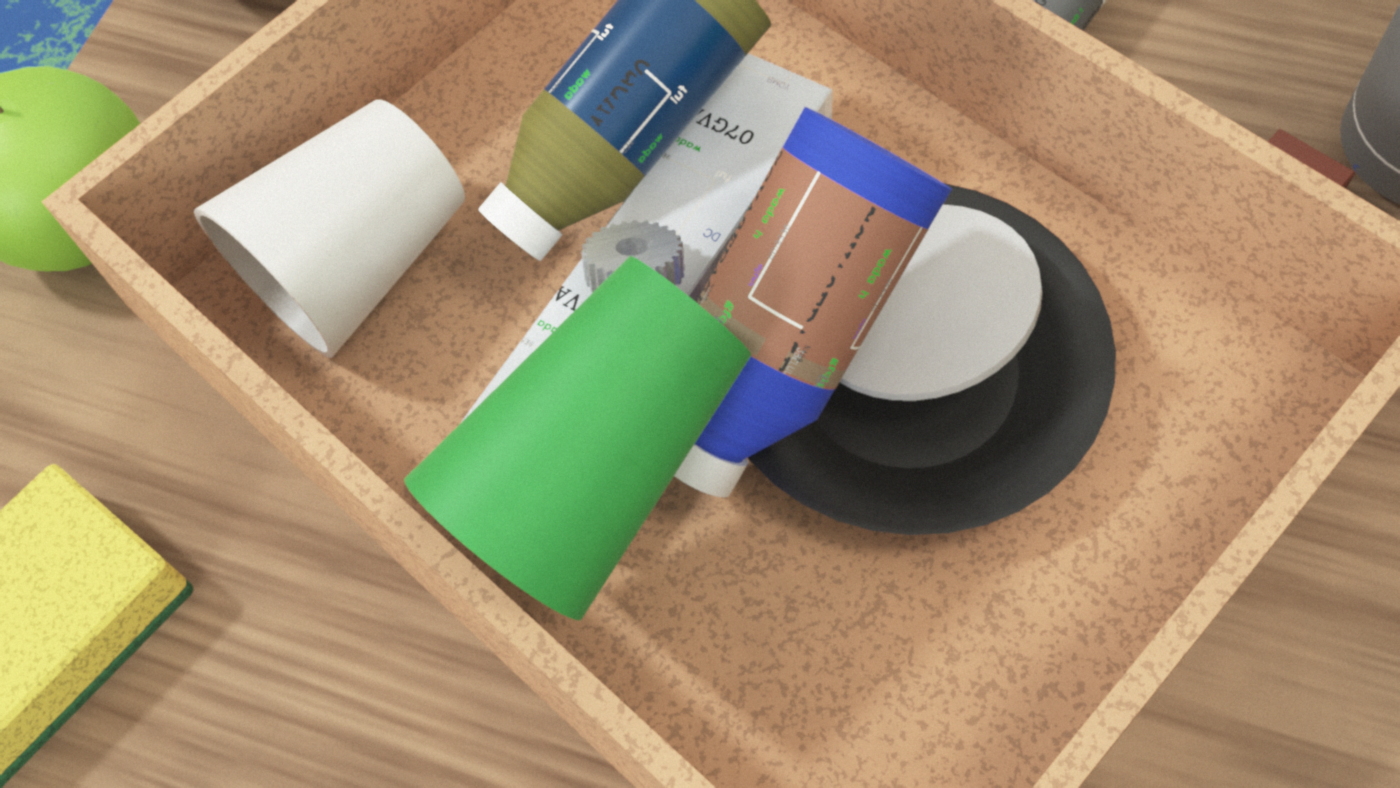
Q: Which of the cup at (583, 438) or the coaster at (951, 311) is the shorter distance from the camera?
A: That would be the cup.
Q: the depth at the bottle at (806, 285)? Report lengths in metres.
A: Approximately 0.470 m.
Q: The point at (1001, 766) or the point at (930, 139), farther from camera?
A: The point at (930, 139) sits farther back.
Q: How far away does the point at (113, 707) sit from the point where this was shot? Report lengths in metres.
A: The point at (113, 707) sits about 0.519 m away.
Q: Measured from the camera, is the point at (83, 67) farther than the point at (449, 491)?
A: Yes
